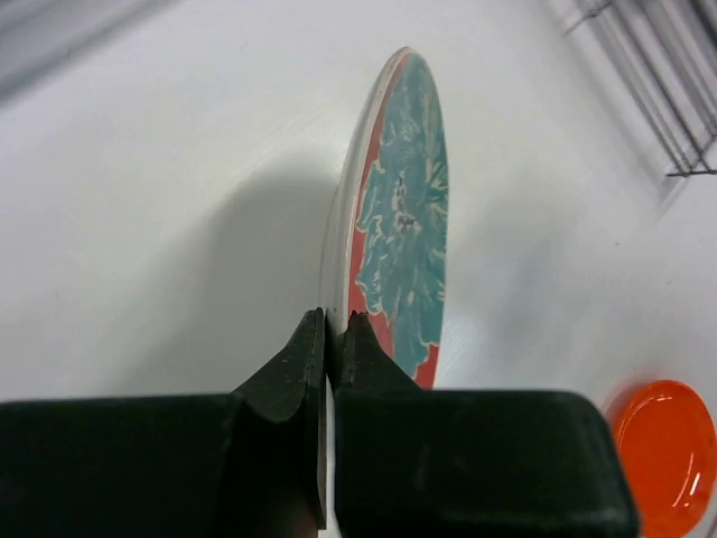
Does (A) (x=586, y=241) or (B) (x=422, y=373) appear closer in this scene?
(B) (x=422, y=373)

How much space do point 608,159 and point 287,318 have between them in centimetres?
36.4

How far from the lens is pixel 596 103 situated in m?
0.45

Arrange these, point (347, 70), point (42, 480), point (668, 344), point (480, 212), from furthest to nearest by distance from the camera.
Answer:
point (668, 344) > point (480, 212) > point (347, 70) > point (42, 480)

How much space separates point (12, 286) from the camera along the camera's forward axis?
0.25 metres

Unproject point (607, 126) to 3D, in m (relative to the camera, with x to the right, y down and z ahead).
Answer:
(0.253, -0.148, 0.449)

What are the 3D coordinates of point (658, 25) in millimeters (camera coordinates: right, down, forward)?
(335, -277, 493)

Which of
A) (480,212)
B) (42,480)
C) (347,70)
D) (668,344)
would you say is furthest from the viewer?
(668,344)

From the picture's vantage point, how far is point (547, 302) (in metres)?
0.40

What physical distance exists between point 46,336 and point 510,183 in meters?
0.37

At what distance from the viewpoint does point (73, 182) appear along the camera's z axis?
26.9 centimetres

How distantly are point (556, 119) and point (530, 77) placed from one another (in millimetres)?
47

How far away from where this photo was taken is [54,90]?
0.882ft

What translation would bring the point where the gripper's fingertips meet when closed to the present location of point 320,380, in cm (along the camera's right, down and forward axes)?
(-0.2, 0.5, -5.7)

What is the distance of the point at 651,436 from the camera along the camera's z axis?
0.43 m

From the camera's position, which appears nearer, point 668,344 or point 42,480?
point 42,480

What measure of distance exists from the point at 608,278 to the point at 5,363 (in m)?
0.49

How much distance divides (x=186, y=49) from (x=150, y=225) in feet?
0.41

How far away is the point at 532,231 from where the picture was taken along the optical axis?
401 millimetres

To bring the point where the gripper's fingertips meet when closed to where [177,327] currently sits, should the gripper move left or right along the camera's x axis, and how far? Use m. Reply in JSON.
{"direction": "left", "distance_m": 0.114}

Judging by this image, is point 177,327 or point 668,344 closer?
point 177,327

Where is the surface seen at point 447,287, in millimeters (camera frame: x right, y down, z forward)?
(70, 15, 362)

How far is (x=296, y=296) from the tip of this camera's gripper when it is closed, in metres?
0.17

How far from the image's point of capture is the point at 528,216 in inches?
15.75

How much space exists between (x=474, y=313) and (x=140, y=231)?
261 mm

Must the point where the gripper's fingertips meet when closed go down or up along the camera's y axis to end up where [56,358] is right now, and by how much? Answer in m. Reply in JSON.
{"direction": "down", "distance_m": 0.034}

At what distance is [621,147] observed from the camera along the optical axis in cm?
45.4
